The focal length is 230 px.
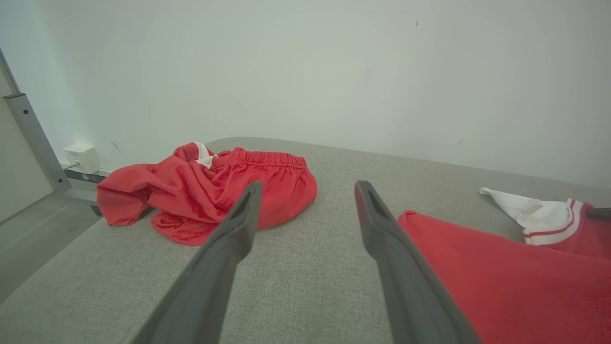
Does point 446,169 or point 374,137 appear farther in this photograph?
point 374,137

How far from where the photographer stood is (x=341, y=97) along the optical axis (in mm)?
572

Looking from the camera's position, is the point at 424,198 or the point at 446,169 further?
the point at 446,169

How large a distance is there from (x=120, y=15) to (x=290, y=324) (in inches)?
32.13

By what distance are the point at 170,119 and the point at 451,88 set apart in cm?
76.0

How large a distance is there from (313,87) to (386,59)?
17.8cm

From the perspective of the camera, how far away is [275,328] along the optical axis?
0.18m

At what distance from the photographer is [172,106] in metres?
0.66

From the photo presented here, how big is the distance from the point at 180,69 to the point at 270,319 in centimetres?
66.6

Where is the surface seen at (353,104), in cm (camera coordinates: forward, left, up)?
(57.4, -12.0, 19.5)

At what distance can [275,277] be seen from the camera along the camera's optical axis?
0.693 ft

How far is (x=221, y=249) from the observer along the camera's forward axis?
0.241ft

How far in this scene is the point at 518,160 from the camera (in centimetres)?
56.5

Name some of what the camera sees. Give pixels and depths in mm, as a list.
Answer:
- wall (306, 71): 558 mm

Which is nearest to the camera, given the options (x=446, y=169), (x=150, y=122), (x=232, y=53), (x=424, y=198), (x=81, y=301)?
(x=81, y=301)

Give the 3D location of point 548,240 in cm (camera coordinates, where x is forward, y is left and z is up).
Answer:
(23.7, -26.6, -6.4)

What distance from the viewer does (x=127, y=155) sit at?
0.78 m

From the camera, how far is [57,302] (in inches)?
7.33
